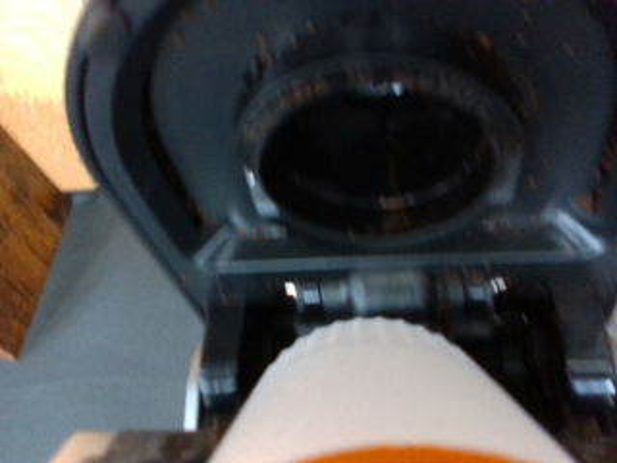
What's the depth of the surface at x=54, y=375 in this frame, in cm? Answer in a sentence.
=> The depth is 49 centimetres.
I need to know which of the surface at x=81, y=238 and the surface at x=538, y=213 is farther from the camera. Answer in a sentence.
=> That would be the surface at x=81, y=238.
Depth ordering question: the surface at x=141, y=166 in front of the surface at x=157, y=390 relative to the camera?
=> Yes.
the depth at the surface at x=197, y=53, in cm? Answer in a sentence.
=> It's roughly 11 centimetres from the lens.
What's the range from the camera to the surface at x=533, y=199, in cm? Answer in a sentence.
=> The depth is 14 centimetres.
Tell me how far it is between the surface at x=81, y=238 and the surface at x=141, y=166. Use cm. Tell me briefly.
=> Estimated: 49 centimetres.
